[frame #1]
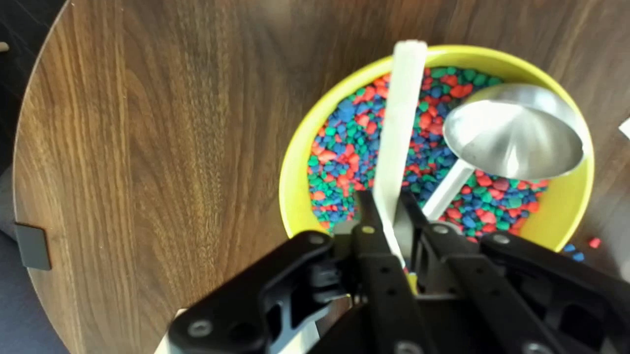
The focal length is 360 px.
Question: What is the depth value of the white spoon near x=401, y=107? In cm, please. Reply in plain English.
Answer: The distance from the camera to the white spoon near x=401, y=107 comes out to 13.8 centimeters.

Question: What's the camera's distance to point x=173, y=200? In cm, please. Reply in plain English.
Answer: The depth of point x=173, y=200 is 30.5 centimeters.

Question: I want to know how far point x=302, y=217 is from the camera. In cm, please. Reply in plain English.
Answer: The distance between the lens and point x=302, y=217 is 23.6 centimeters.

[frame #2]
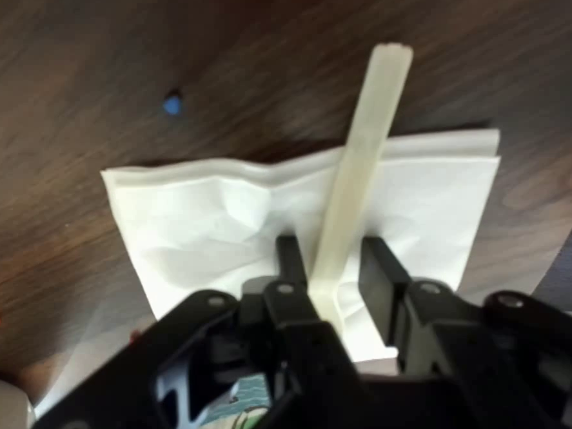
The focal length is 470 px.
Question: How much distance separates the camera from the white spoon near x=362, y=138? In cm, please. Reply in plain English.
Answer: The estimated depth of the white spoon near x=362, y=138 from the camera is 14.4 centimeters.

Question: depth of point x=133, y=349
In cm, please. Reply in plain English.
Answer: The estimated depth of point x=133, y=349 from the camera is 9.8 centimeters.

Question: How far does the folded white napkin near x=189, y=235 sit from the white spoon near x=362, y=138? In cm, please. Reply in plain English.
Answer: From the white spoon near x=362, y=138 to the folded white napkin near x=189, y=235 it is 6.8 centimeters.

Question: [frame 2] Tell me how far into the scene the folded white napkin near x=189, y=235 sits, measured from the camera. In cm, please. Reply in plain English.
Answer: The folded white napkin near x=189, y=235 has a depth from the camera of 16.5 centimeters.

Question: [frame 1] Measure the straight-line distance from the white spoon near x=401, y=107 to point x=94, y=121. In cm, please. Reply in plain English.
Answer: Taking depth into account, the white spoon near x=401, y=107 and point x=94, y=121 are 24.7 centimeters apart.

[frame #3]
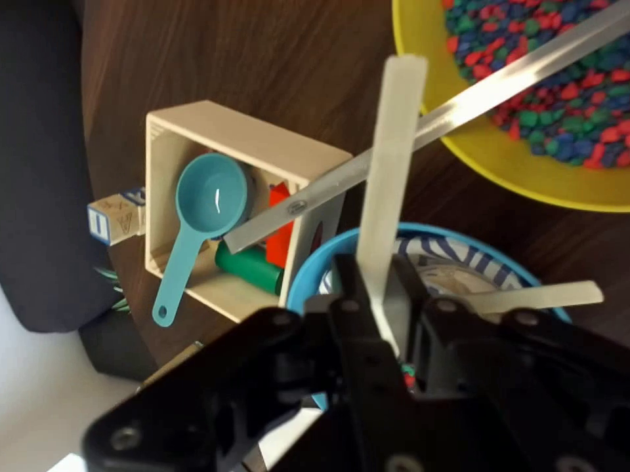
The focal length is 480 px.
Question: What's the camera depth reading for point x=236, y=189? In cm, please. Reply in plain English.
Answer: The range from the camera to point x=236, y=189 is 35.3 centimeters.

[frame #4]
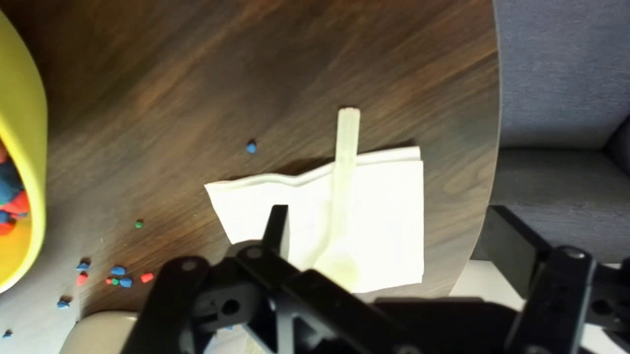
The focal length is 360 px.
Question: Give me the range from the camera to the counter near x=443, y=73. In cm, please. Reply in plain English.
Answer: The counter near x=443, y=73 is at a depth of 17.0 centimeters.

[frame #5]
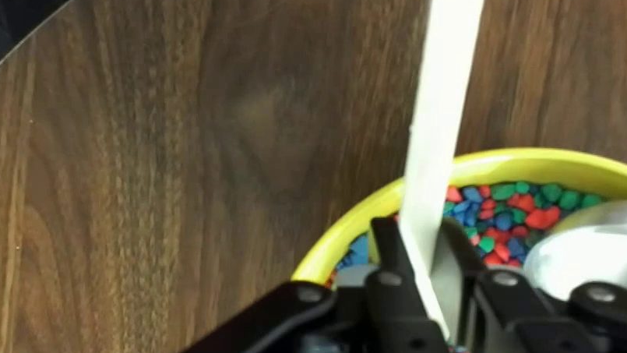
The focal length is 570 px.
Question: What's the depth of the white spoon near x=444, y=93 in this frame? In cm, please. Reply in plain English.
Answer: The estimated depth of the white spoon near x=444, y=93 from the camera is 13.9 centimeters.

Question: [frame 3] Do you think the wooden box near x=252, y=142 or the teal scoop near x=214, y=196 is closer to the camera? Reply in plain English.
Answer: Between the wooden box near x=252, y=142 and the teal scoop near x=214, y=196, the one more in the foreground is the wooden box.

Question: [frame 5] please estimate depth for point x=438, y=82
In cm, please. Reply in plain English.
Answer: In camera coordinates, point x=438, y=82 has a depth of 13.7 centimeters.

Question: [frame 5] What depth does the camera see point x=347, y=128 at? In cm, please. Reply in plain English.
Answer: The z-distance from the camera to point x=347, y=128 is 25.3 centimeters.

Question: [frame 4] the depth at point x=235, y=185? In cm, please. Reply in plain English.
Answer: Point x=235, y=185 sits 20.7 centimeters from the camera.

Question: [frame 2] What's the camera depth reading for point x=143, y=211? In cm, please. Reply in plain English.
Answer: The image puts point x=143, y=211 at a depth of 15.7 centimeters.

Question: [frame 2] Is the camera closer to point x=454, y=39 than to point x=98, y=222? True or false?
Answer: True.

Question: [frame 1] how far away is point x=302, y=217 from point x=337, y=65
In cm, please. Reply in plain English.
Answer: The distance separating point x=337, y=65 and point x=302, y=217 is roughly 10.6 centimeters.

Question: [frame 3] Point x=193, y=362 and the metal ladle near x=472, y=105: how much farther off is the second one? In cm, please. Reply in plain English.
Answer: From the camera, the metal ladle near x=472, y=105 is more distant than point x=193, y=362 by 11.4 centimeters.

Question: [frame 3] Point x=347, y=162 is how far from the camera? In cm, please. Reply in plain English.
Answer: The estimated depth of point x=347, y=162 from the camera is 24.5 centimeters.

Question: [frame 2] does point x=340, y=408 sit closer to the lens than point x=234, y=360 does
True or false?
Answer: True.

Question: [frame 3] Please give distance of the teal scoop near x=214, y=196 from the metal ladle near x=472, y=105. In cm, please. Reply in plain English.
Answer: distance from the teal scoop near x=214, y=196 to the metal ladle near x=472, y=105 is roughly 21.3 centimeters

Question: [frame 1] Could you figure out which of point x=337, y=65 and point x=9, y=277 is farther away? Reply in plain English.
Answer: Looking at point x=337, y=65 and point x=9, y=277, the one further back is point x=9, y=277.

